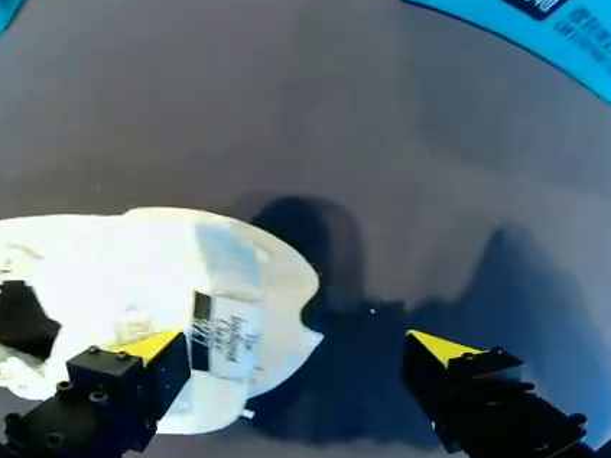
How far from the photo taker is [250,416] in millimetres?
163

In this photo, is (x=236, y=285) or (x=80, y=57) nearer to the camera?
(x=236, y=285)

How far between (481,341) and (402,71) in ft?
0.665

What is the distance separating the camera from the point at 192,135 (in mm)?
168

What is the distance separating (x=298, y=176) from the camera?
17.5cm

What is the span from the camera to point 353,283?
0.175 metres

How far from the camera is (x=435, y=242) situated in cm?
18.3

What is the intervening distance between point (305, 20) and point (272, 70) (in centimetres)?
5.2

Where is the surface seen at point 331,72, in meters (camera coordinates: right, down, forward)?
(0.018, -0.102, 0.181)

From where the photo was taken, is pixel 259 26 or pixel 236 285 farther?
pixel 259 26

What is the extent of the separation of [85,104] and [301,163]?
15.9cm

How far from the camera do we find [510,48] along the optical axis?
0.207 metres

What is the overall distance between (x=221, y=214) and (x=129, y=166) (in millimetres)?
68

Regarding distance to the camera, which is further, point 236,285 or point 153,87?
point 153,87

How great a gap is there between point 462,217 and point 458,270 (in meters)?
0.036

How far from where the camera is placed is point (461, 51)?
0.646ft

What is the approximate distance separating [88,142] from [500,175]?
0.965 ft

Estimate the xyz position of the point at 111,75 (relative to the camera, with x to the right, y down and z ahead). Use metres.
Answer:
(-0.136, -0.108, 0.162)

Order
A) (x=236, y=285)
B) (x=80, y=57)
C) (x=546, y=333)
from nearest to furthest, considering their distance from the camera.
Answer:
(x=236, y=285), (x=80, y=57), (x=546, y=333)

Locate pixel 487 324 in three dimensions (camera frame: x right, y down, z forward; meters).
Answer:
(0.133, 0.070, 0.186)

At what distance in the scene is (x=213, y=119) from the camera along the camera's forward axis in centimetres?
17.0

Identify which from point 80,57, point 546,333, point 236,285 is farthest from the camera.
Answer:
point 546,333

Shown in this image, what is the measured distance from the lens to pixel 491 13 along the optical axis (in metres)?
0.180
